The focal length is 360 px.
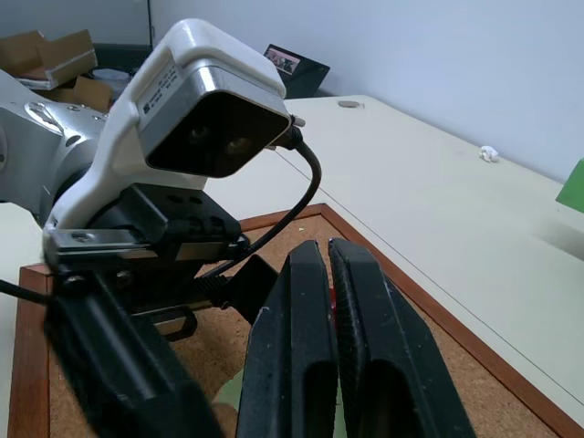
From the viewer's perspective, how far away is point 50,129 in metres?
0.166

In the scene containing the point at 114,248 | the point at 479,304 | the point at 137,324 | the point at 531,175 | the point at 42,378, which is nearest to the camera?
the point at 137,324

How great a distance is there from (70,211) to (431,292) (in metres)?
0.296

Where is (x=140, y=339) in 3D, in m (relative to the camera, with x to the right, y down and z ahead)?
(-0.035, 0.029, 0.086)

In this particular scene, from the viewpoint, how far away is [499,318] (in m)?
0.313

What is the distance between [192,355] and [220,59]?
0.618 ft

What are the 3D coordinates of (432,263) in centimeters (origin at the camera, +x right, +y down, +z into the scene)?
(14.9, 4.5, 36.9)

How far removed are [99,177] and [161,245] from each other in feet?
0.116

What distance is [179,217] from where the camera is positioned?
0.124 m

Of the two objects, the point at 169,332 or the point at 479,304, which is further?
the point at 479,304

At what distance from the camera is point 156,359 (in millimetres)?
82

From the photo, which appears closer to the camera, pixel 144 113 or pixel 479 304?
pixel 144 113

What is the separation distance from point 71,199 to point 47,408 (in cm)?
13.8

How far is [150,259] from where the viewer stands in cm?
12.1

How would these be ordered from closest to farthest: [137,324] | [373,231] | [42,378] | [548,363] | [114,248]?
[137,324] → [114,248] → [42,378] → [548,363] → [373,231]

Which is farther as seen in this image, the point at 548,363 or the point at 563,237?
the point at 563,237

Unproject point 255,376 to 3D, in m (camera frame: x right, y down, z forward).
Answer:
(-0.005, 0.025, 0.058)

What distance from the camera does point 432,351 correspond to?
62 millimetres

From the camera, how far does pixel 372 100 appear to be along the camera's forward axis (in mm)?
900

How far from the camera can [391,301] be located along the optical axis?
2.73 inches

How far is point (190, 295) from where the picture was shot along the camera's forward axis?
0.504ft

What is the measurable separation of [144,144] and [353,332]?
0.292ft
